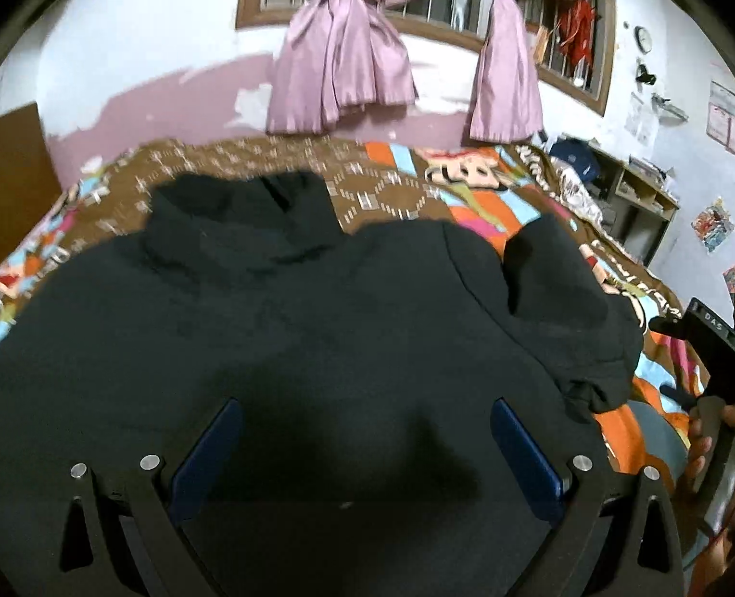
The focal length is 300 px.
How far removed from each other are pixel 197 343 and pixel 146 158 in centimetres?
66.5

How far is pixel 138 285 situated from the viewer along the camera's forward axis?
0.699 ft

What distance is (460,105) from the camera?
0.932 metres

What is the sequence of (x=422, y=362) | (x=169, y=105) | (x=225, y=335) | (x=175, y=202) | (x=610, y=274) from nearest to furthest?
1. (x=422, y=362)
2. (x=225, y=335)
3. (x=175, y=202)
4. (x=610, y=274)
5. (x=169, y=105)

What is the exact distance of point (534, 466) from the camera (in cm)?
6.8

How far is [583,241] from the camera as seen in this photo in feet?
1.963

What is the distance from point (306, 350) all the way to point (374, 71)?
3.134 feet

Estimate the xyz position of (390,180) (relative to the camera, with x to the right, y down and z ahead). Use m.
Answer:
(0.036, -0.185, 0.438)

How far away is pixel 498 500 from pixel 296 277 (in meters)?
0.238

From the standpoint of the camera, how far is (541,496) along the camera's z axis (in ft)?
0.196

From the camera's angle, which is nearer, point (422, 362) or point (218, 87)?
point (422, 362)

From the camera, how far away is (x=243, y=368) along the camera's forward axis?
191 mm

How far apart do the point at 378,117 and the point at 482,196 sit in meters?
0.505

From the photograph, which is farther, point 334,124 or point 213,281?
point 334,124

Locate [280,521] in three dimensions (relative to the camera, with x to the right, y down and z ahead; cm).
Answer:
(-4.2, 10.7, 10.7)

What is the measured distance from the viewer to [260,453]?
141 millimetres

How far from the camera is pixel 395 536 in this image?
0.332 ft

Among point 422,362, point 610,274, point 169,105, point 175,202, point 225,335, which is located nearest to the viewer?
point 422,362

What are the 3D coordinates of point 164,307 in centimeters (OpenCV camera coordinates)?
(-17.7, 0.6, 21.3)

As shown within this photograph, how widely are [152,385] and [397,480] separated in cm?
17.3

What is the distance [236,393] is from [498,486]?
167 mm

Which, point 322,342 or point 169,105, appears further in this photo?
point 169,105

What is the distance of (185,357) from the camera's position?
7.53 inches
